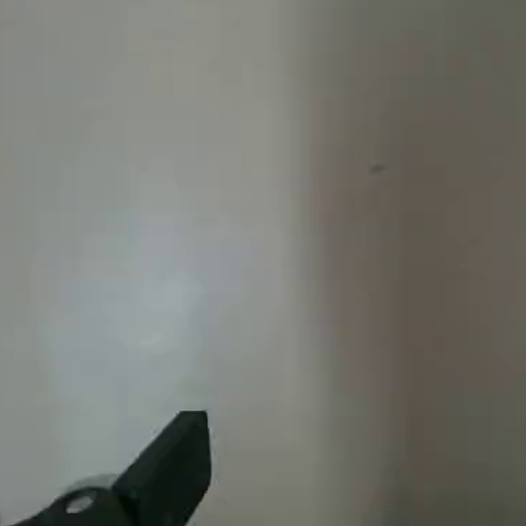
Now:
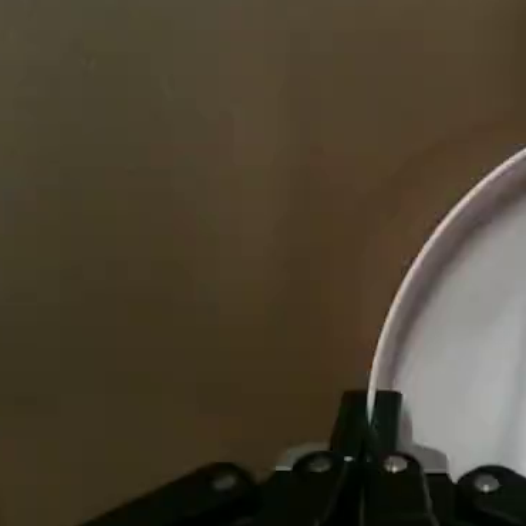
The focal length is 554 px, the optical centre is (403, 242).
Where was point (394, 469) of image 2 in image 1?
on the gripper
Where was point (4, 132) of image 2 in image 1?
[462, 159]
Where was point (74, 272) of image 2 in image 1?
[482, 225]
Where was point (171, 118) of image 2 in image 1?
out of view
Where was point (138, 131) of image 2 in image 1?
[517, 160]
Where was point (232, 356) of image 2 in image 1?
out of view
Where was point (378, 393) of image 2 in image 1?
on the gripper
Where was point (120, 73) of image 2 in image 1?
[513, 132]
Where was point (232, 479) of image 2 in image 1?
on the gripper
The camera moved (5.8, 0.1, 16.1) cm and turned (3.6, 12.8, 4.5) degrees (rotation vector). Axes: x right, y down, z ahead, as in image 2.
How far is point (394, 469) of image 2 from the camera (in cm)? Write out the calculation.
Match in image 1: it moves with the camera, so can't triangulate
Estimated depth ≈ 10.7 cm
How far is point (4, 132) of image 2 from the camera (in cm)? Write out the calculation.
Match in image 1: (462, 159)
Lens distortion: small
Corrected for the turn = (462, 159) rotated by (-3.6, -12.8, -4.5) degrees = (333, 195)
Disparity in x = 333 − 4 = 329 px
Pixels from centre = 333 − 403 = -70 px
Depth = (focal length × move right − pixels from centre × move ahead) ÷ disparity = (554 × 5.8 − (-70) × 16.1) ÷ 329 = (3213.2 − (-1127)) ÷ 329 = 4340.2 ÷ 329 = 13.2 cm
